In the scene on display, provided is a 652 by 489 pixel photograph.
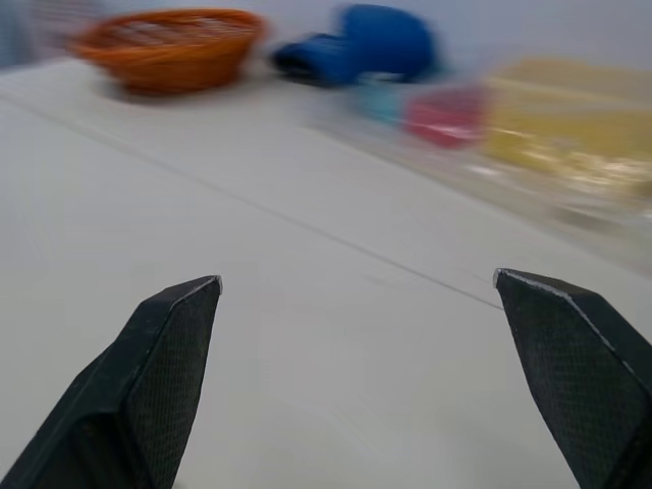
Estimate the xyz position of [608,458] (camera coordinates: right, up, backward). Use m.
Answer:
(0.045, -0.034, -0.063)

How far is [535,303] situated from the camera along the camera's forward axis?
8.4 cm

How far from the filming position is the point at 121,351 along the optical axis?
6.4cm

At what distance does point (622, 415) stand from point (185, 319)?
7.6 cm

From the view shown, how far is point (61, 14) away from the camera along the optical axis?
3.226ft

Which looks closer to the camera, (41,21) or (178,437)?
(178,437)

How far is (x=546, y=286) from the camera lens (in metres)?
0.082

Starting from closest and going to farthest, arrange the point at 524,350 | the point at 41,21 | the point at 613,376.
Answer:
the point at 613,376
the point at 524,350
the point at 41,21

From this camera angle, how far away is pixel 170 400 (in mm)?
69

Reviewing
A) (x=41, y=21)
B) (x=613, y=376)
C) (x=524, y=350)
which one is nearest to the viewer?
(x=613, y=376)

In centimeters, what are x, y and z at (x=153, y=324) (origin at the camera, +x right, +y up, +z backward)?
(-3.1, -1.4, -6.9)

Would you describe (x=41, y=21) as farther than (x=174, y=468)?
Yes

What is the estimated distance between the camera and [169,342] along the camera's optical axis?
7.0 centimetres

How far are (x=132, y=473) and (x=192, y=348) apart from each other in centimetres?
2.5

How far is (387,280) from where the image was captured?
280mm

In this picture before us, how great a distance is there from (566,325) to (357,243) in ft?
0.794

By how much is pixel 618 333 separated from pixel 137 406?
0.255 feet

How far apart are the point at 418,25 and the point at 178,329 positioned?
55.3 cm

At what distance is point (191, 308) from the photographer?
0.082 m

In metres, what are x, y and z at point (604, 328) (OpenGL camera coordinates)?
(0.047, -0.014, -0.066)

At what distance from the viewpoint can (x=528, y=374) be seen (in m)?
0.088

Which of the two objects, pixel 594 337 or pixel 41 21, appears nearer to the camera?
pixel 594 337

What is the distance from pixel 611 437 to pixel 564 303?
23mm
